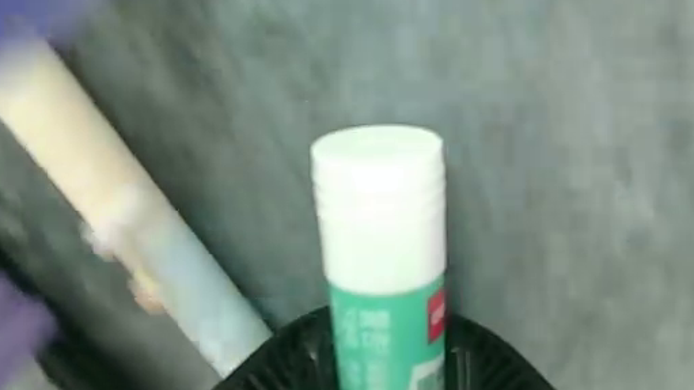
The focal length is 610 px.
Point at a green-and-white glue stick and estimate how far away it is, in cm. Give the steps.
Pixel: (379, 356)
Edge pixels: (334, 345), (445, 336)
Apparent size = sqrt((445 - 334)^2 + (345 - 336)^2) = 111 px
Real size ≈ 2.0 cm
Distance from the camera = focal length * real size / apparent size = 610 * 2.0 / 111 = 11.0 cm
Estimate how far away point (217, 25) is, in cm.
9.3
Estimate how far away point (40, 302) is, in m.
0.12
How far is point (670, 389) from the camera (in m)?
0.13
